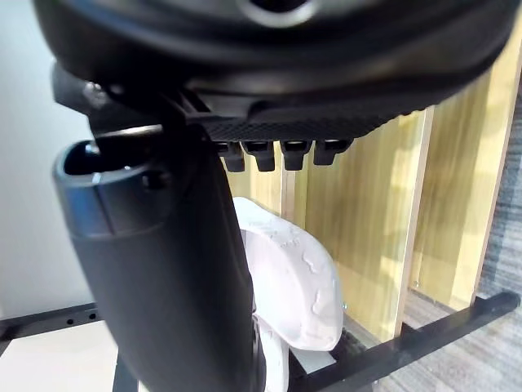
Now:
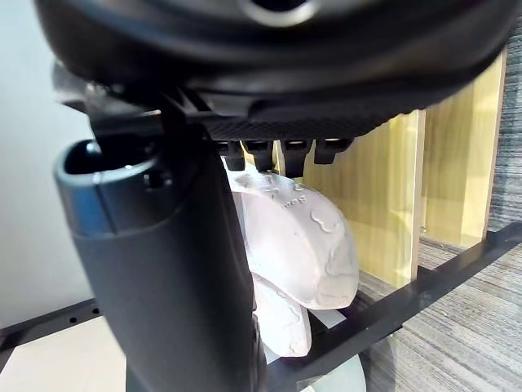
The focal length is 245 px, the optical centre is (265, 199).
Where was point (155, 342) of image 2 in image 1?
on the gripper
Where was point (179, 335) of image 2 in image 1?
on the gripper
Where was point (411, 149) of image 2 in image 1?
[406, 215]
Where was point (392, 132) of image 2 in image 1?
[391, 197]
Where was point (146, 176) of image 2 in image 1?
on the gripper
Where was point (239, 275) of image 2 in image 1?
on the gripper
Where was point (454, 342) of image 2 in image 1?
out of view
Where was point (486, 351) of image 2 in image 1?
out of view
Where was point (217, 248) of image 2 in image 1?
on the gripper
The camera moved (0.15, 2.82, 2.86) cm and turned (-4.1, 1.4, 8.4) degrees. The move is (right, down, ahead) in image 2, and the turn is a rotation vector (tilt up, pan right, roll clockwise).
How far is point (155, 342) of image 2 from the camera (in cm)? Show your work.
In image 1: it moves with the camera, so can't triangulate
Depth ≈ 6.0 cm
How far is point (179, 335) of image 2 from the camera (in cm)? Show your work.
In image 1: it moves with the camera, so can't triangulate
Depth ≈ 6.1 cm
